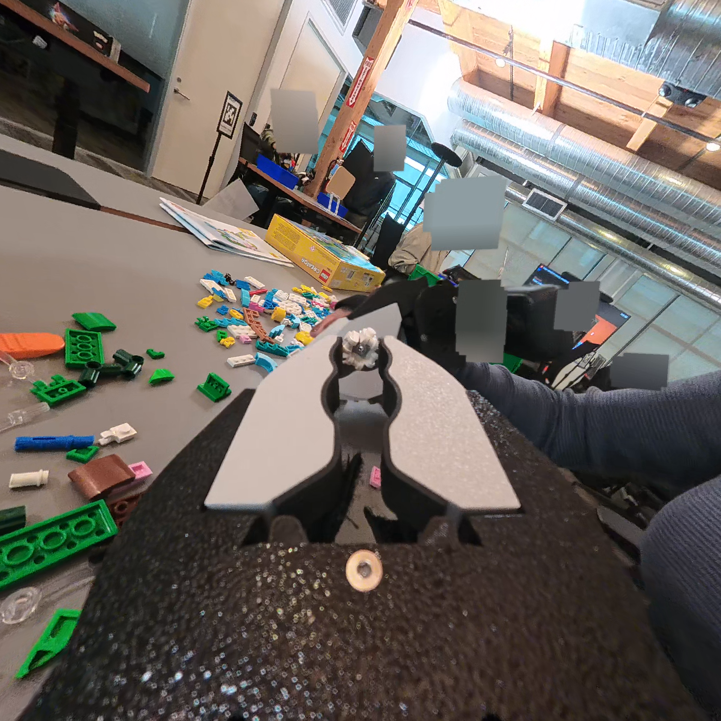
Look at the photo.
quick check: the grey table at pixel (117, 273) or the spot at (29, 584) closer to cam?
spot at (29, 584)

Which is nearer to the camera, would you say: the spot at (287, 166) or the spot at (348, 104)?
spot at (287, 166)

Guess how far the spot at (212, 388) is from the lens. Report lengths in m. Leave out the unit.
0.206

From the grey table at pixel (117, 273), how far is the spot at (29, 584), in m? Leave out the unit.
0.245

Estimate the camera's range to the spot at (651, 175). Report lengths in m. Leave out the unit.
3.541

